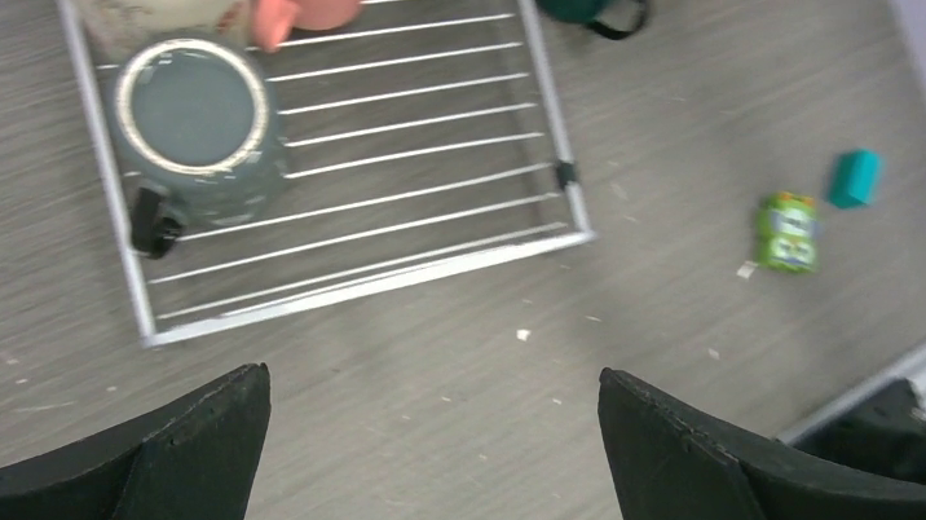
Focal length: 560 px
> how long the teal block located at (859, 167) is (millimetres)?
I'd put the teal block located at (859, 167) at 55 millimetres.
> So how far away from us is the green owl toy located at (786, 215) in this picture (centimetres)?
50.6 centimetres from the camera.
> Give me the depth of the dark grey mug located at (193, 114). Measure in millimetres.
It's 285 millimetres away.
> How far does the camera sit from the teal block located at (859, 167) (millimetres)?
I'd estimate 523 millimetres.
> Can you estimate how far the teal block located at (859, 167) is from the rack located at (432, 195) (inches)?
Roughly 16.2 inches in a straight line.
